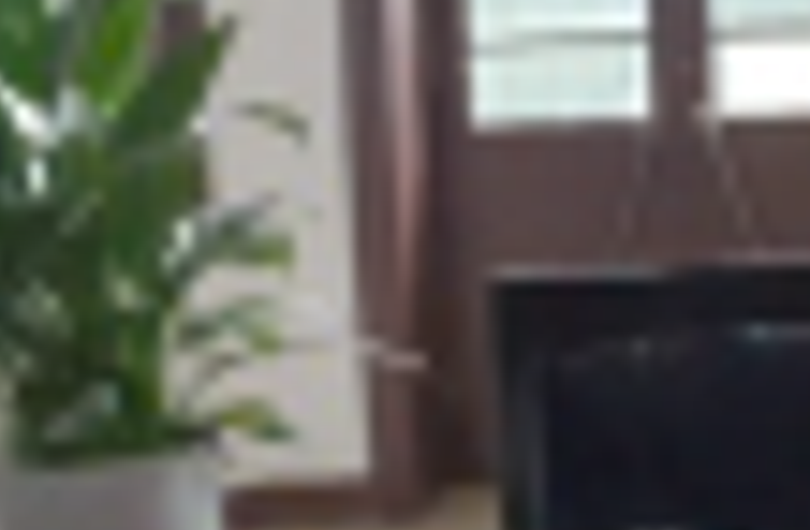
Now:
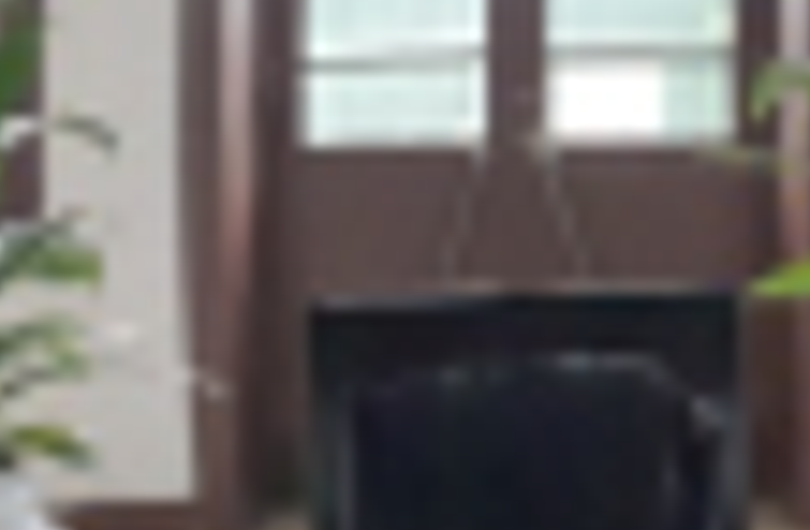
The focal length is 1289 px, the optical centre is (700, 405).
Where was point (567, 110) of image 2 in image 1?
[731, 84]
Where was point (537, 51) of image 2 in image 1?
[699, 28]
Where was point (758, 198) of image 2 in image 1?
out of view
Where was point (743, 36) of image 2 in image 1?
out of view
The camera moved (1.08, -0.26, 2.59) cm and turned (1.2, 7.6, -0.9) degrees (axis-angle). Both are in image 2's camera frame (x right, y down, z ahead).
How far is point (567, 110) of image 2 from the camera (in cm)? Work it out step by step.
Match in image 1: (731, 84)
Lens distortion: small
With the camera's turn undone = (731, 84) rotated by (-1.2, -7.6, 0.9) degrees = (565, 110)
Disparity in x = 565 - 567 = -2 px, too small to triangulate
Estimated depth ~ 369.3 cm
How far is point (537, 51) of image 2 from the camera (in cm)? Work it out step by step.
Match in image 1: (699, 28)
Lens distortion: too large to triangulate
Estimated depth ~ 363.2 cm
